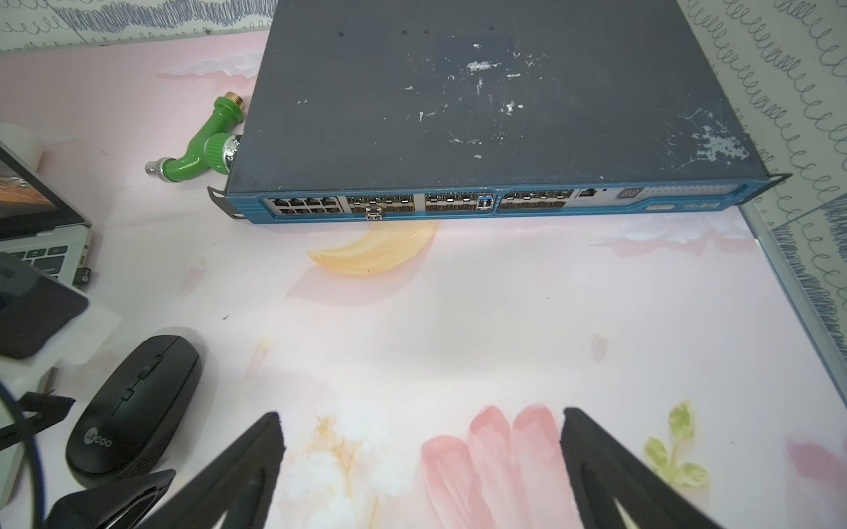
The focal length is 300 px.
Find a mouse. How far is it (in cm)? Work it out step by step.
Pixel: (128, 423)
Endpoints: (98, 390), (172, 436)
Apparent size = sqrt((172 - 98)^2 + (436 - 390)^2) = 87 px
Physical size ≈ 6.3 cm
Depth = focal length * physical size / apparent size = 300 * 6.3 / 87 = 21.7 cm
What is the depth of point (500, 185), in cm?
24.5
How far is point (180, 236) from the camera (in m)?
0.287
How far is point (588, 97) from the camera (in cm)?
27.5
